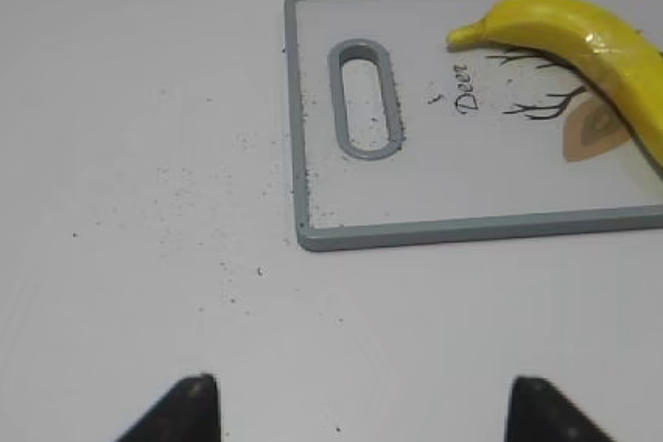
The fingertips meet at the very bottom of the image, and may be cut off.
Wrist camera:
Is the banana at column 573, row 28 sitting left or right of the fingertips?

right

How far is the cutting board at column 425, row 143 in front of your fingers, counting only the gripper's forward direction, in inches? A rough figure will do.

14 inches

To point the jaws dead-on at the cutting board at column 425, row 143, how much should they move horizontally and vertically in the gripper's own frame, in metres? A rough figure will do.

0.04 metres right, then 0.04 metres down

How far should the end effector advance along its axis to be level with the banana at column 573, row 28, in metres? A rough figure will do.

0.38 metres

